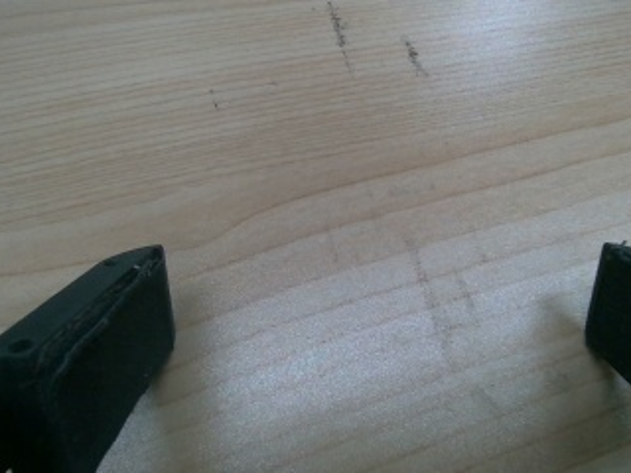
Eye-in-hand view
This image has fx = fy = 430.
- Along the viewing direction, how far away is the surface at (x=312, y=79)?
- 13.2 centimeters
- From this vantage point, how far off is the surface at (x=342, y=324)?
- 9.8 centimeters
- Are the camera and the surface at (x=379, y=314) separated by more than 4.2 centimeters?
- yes
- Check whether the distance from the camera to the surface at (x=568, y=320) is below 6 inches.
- yes
